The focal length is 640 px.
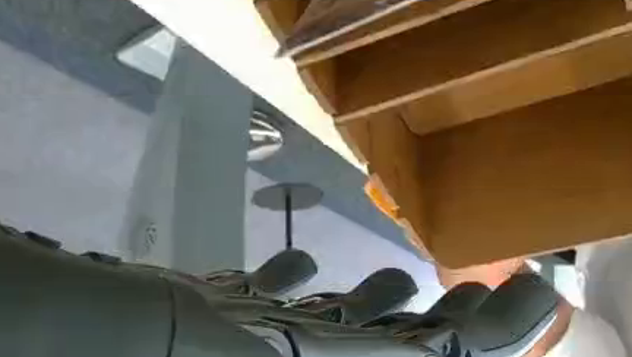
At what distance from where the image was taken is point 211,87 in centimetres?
146.7

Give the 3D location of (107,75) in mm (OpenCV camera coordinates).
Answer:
(-542, -272, 1683)

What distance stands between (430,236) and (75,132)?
187.6 centimetres

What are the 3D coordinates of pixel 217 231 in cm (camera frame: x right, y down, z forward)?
(-21.2, 11.4, 139.9)

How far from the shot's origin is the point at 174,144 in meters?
1.374

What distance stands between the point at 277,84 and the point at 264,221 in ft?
8.033

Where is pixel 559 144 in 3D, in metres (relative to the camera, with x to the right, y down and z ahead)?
(0.096, -0.014, 0.244)

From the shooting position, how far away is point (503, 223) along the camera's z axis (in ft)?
0.805

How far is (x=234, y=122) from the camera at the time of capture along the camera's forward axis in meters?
1.509

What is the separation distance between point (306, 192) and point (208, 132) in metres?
1.114

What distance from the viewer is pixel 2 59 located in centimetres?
159.9

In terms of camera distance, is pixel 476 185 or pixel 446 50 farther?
pixel 476 185

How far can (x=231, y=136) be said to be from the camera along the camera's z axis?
4.885 feet

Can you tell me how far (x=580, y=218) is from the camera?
0.757 ft

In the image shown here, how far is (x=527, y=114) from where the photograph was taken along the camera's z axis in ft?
0.837

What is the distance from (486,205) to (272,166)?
6.682 ft

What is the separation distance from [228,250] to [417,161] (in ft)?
3.864

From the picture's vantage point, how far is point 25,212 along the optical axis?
251.4 centimetres

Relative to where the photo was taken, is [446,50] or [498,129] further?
[498,129]
